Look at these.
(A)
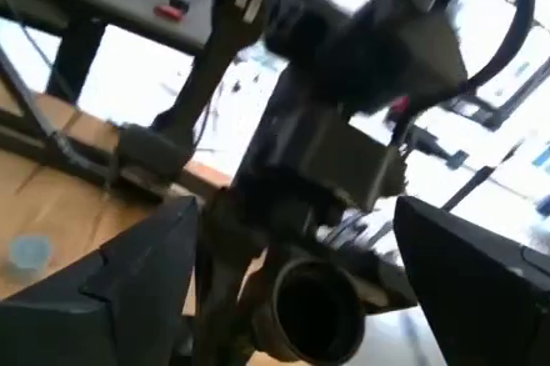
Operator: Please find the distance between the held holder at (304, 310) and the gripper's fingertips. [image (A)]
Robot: 12.7 cm
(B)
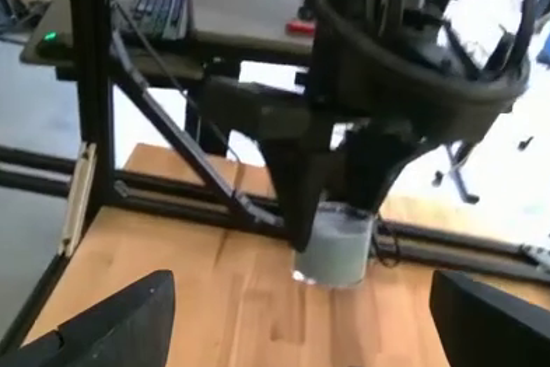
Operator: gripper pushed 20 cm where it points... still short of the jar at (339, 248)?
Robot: No
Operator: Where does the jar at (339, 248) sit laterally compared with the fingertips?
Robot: Right by 3.2 cm
